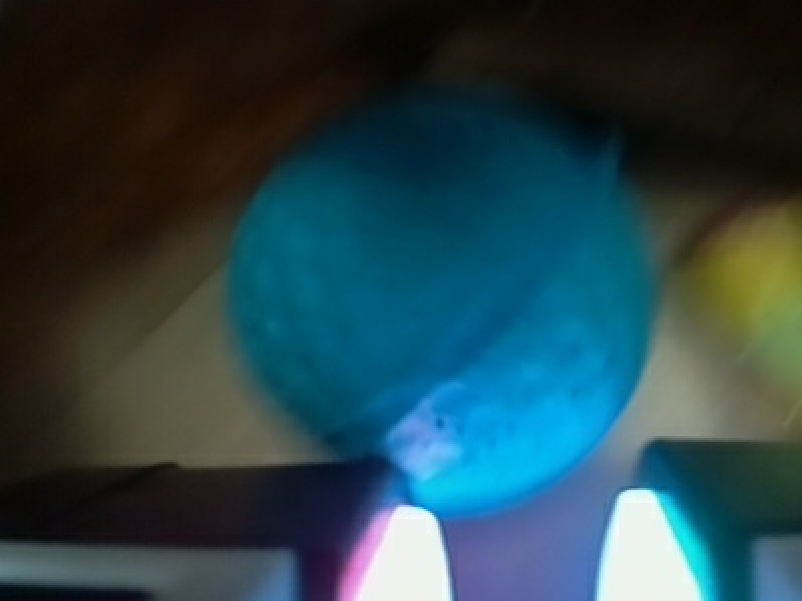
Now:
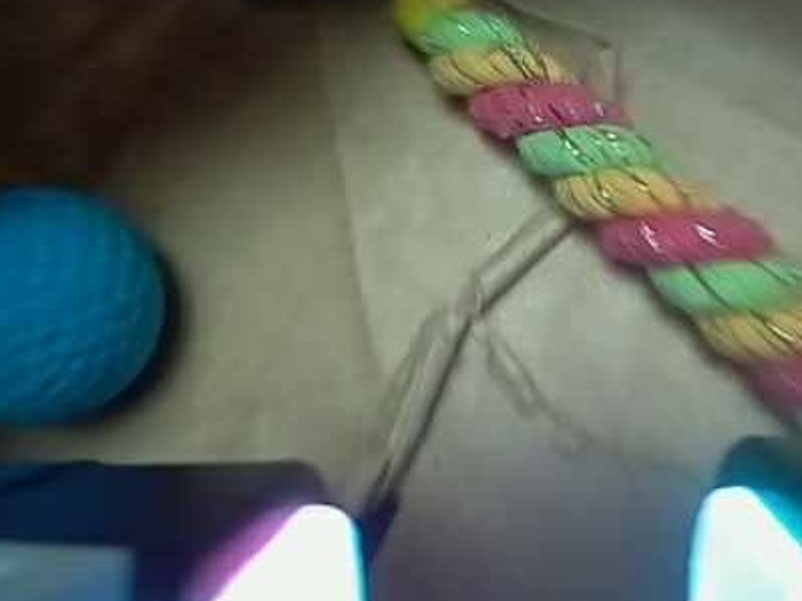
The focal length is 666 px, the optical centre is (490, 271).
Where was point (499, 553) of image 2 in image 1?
out of view
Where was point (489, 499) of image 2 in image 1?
out of view
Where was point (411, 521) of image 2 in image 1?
out of view
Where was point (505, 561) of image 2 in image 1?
out of view
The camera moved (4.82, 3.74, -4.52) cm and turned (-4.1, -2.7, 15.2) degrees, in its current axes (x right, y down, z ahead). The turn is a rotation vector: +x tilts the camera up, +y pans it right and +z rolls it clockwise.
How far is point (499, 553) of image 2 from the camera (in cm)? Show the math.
Match in image 1: out of view, so can't triangulate
Depth by eye ≈ 10.4 cm
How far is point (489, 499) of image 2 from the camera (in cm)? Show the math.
Match in image 1: out of view, so can't triangulate
Depth by eye ≈ 10.6 cm
